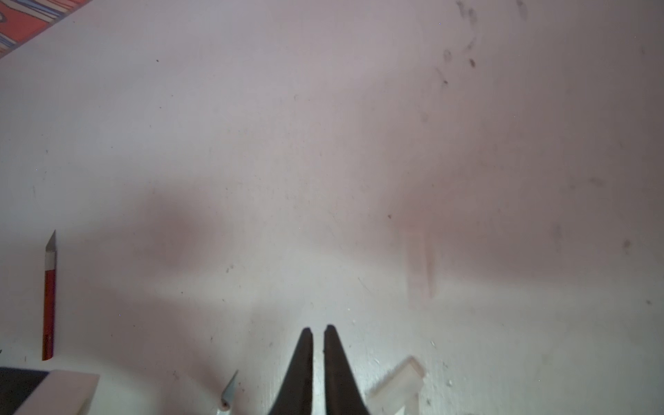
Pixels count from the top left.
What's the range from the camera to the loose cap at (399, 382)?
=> 14.2 centimeters
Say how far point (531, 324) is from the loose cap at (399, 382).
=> 7.8 centimeters
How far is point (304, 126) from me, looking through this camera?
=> 17.5 centimeters
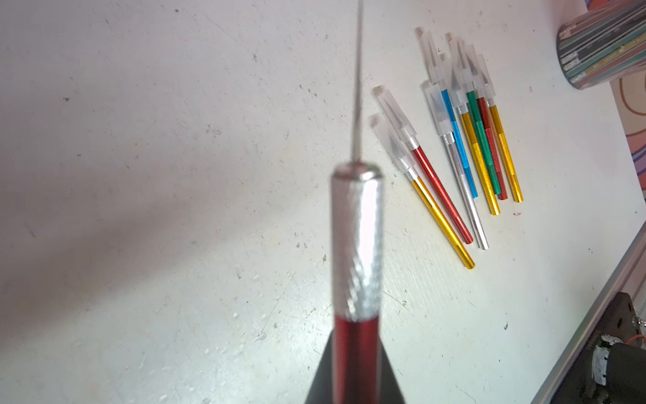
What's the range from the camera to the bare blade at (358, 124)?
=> 21.9 centimeters
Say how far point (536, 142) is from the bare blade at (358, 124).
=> 22.7 centimeters
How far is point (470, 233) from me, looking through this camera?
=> 26.3 centimeters
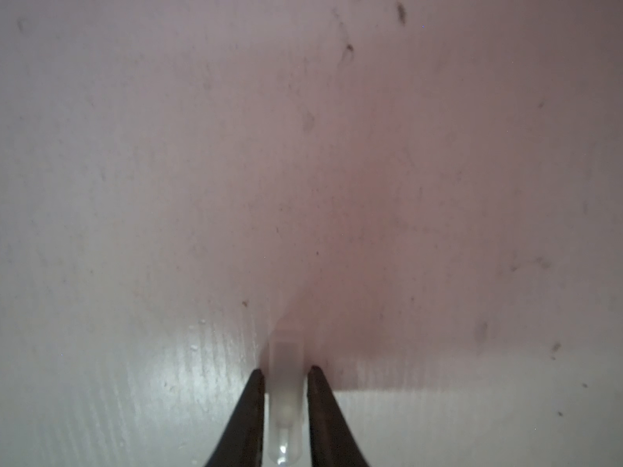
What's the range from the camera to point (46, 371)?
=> 9.2 centimeters
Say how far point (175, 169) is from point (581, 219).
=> 13.3 centimeters
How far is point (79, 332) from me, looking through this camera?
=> 9.0 centimeters
